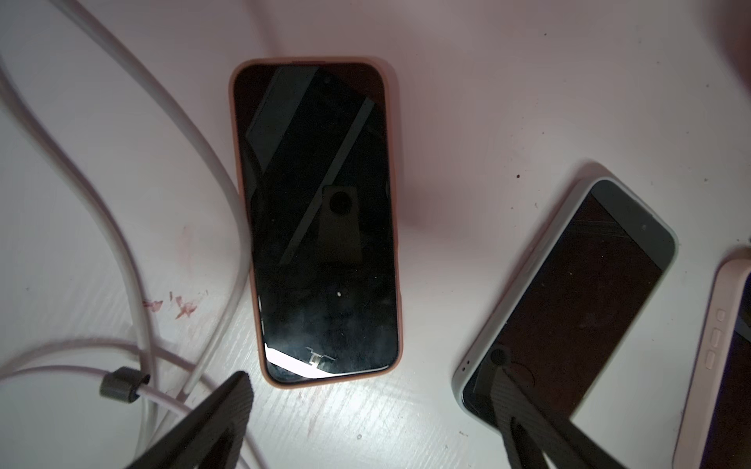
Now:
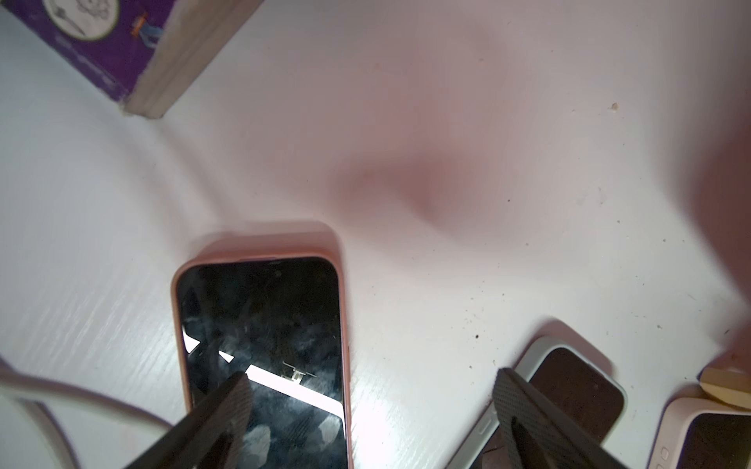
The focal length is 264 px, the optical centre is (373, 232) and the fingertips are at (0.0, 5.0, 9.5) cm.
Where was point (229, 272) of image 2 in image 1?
[281, 75]
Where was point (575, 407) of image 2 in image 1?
[622, 248]
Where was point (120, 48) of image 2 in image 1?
out of view
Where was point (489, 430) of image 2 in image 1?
[535, 267]
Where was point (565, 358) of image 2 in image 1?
[609, 192]
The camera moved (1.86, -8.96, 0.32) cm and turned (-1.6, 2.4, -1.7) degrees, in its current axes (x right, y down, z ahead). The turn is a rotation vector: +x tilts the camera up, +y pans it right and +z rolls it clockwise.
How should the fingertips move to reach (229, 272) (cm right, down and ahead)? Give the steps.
Match in image 1: (281, 75)
Lens distortion: small
With the camera's turn undone = (281, 75) rotated by (1.6, -2.4, 1.7) degrees = (272, 59)
Disparity in y = 59 - 272 = -213 px
Pixels from centre = 59 - 232 = -173 px
Depth = (focal length * move down - pixels from centre * move ahead) / disparity = (264 * (-8.96) - (-173) * 0.32) / (-213) = (-2365.44 - (-55.36)) / (-213) = -2310.08 / (-213) = 10.8 cm
Right of the camera = (x - centre x) * depth / focal length = (229 - 373) * 10.8 / 264 = -5.9 cm
Down from the camera = (y - centre y) * depth / focal length = (272 - 232) * 10.8 / 264 = 1.6 cm
From the fingertips = (right, down, depth) - fingertips = (-5.9, 1.6, 10.8) - (0.0, 5.0, 9.5) = (-5.9, -3.4, 1.3) cm
Is that point where the fingertips would close? no
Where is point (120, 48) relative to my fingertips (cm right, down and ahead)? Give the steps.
Match in image 1: out of view, so can't triangulate
Depth ≈ 9.3 cm
Right of the camera ≈ -8.9 cm
Down from the camera ≈ -6.1 cm
From the fingertips = (right, down, depth) - fingertips = (-8.9, -6.1, 9.3) - (0.0, 5.0, 9.5) = (-8.9, -11.1, -0.2) cm
Is that point where the fingertips would close? no
